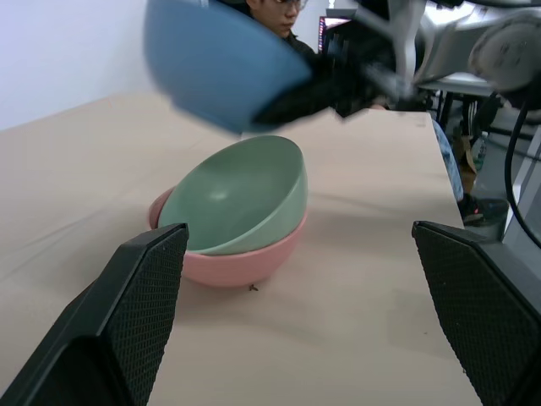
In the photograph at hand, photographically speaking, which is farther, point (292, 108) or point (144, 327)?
point (292, 108)

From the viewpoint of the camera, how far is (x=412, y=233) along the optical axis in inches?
4.14

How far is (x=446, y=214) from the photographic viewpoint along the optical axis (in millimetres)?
375

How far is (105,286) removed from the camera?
0.209 feet

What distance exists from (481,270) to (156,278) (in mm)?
71

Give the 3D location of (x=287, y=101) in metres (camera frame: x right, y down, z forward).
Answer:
(0.012, -0.073, 0.234)

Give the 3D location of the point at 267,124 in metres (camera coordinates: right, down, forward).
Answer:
(-0.002, -0.060, 0.249)

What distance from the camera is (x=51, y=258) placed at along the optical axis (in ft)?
1.094

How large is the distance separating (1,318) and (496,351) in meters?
0.339

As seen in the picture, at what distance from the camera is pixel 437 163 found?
49.6 cm

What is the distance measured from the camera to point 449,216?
372mm

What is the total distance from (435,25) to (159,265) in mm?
278

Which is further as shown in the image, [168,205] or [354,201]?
[354,201]

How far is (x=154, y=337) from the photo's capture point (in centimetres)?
7.3

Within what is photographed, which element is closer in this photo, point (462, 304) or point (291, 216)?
point (462, 304)

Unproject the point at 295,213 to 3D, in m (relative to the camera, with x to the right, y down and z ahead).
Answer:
(0.018, 0.007, 0.245)

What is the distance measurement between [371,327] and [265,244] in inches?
3.96

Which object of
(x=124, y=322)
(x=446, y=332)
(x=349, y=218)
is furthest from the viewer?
(x=349, y=218)

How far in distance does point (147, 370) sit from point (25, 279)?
31.5cm

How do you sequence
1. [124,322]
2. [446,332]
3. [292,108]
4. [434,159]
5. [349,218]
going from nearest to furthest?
[124,322]
[446,332]
[292,108]
[349,218]
[434,159]

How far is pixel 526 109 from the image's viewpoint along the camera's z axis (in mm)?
284

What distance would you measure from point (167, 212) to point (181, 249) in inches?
7.87

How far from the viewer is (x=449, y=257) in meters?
0.082
